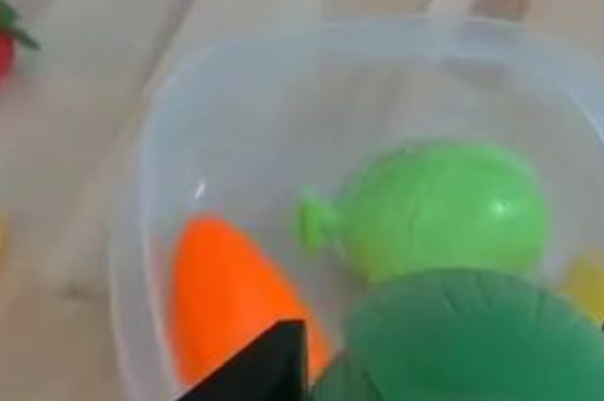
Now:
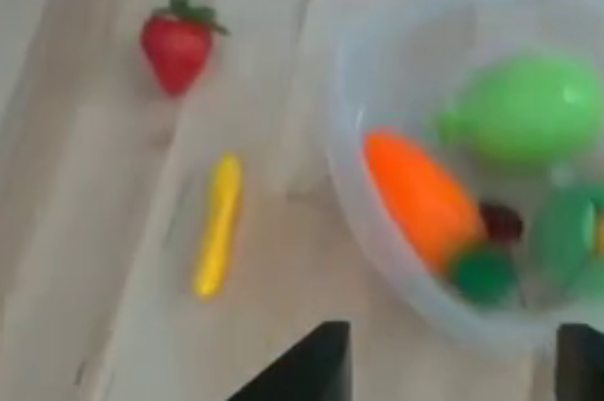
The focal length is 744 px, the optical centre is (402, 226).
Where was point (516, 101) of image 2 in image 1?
[417, 201]
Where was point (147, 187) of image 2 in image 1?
out of view
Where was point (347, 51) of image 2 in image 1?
[179, 90]
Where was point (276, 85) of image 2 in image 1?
[100, 128]
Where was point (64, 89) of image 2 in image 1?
out of view
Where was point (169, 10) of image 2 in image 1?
out of view
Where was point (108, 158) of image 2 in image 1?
out of view
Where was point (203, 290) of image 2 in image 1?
out of view
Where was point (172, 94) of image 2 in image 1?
out of view
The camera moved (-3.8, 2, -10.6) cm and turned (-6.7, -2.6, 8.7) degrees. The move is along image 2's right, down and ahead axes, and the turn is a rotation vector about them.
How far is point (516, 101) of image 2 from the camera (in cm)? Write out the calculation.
Same point in image 1: (417, 201)
Lens distortion: small
Corrected for the turn = (417, 201) rotated by (6.7, 2.6, -8.7) degrees = (440, 109)
Disparity in x = 440 - 516 = -76 px
Pixels from centre = 440 - 402 = 38 px
Depth = (focal length · move right - pixels from centre · move ahead) / disparity = (744 · (-3.8) - 38 · (-10.6)) / (-76) = (-2827.2 - (-402.8)) / (-76) = -2424.4 / (-76) = 31.9 cm
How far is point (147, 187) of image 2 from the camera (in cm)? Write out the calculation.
Same point in image 1: out of view, so can't triangulate
Estimated depth ≈ 33.0 cm
